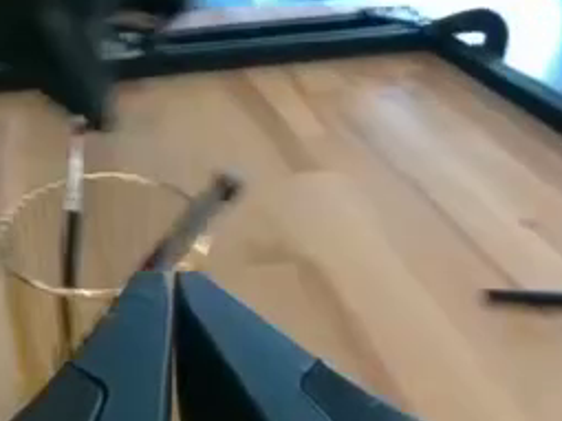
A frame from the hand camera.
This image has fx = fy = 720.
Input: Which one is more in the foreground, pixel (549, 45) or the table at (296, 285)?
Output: table at (296, 285)
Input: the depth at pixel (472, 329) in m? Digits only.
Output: 0.383
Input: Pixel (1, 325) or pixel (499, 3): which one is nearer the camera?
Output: pixel (1, 325)
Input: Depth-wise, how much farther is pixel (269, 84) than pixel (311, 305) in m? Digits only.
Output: 0.256
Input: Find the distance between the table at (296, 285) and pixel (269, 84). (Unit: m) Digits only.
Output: 0.286
